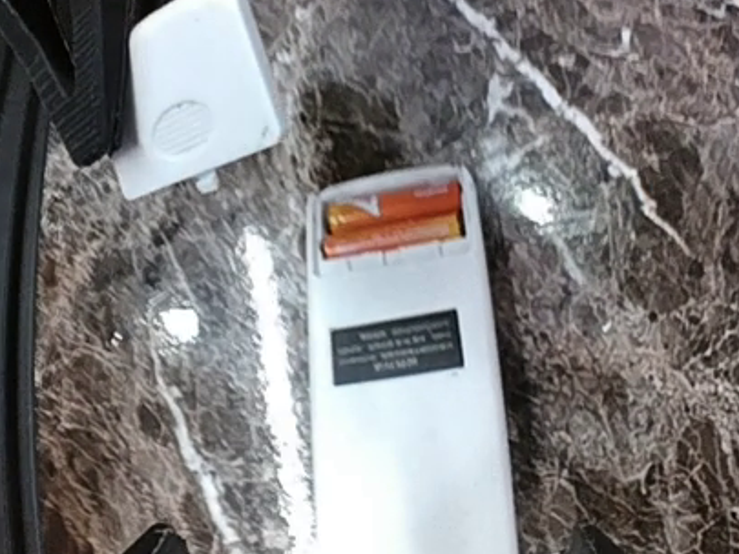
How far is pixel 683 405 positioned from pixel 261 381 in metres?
0.130

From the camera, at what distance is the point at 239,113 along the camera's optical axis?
0.363 ft

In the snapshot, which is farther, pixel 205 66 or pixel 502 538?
pixel 502 538

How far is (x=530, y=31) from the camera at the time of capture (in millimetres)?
220

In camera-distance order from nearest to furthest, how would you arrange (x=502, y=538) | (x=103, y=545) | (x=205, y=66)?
(x=205, y=66), (x=502, y=538), (x=103, y=545)

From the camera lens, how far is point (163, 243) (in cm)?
23.1

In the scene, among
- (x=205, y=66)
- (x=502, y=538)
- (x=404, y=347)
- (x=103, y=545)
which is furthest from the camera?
(x=103, y=545)

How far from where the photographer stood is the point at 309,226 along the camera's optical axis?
7.79 inches

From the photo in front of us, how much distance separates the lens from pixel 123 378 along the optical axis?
0.215m

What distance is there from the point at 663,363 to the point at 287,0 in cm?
21.6

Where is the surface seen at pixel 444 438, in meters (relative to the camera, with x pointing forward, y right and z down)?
(0.160, 0.020, 0.042)

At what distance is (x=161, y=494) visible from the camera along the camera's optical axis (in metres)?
0.195

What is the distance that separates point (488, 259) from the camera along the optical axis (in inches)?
7.62

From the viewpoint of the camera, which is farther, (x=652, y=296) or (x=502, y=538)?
(x=652, y=296)

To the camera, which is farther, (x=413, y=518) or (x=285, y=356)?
(x=285, y=356)

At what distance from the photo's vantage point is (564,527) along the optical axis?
0.523 ft

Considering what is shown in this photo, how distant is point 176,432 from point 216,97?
13.1 cm

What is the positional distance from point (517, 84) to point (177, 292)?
0.144 m

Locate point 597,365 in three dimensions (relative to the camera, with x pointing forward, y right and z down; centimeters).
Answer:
(17.3, 6.6, 2.6)

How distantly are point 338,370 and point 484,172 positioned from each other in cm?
8.3

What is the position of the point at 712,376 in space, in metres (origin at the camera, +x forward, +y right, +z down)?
(0.161, 0.099, 0.030)

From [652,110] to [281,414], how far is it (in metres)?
0.160

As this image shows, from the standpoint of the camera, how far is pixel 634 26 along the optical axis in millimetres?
208
